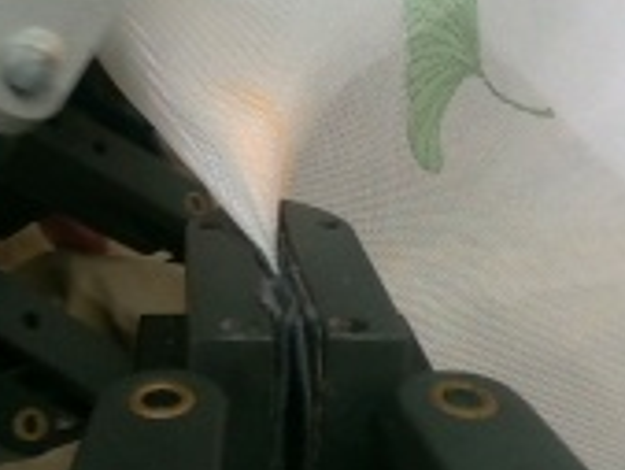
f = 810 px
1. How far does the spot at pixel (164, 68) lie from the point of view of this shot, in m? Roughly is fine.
0.13 m
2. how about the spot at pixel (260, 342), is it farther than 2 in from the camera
yes
